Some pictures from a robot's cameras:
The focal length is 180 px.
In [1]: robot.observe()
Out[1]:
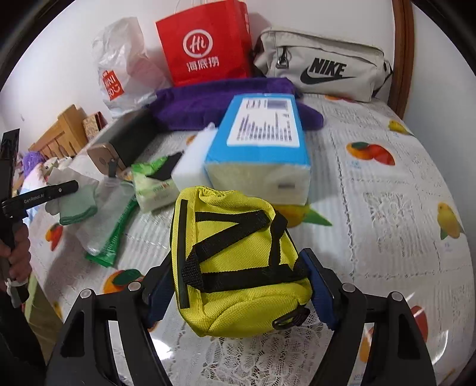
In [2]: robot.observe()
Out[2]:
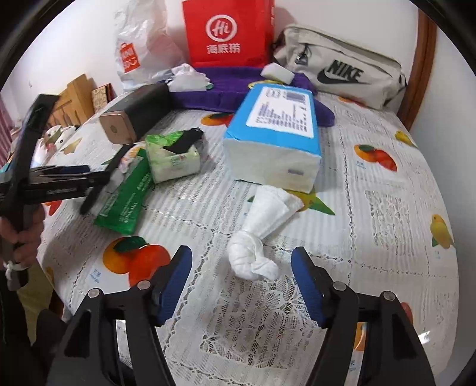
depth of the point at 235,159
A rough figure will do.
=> 171 millimetres
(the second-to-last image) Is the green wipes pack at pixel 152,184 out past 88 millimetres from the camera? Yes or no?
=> Yes
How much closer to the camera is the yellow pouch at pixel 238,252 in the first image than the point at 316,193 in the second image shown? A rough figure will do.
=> 91 millimetres
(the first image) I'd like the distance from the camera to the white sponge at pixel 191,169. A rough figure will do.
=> 153 millimetres
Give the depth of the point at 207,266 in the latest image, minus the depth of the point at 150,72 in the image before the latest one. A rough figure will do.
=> -244 millimetres
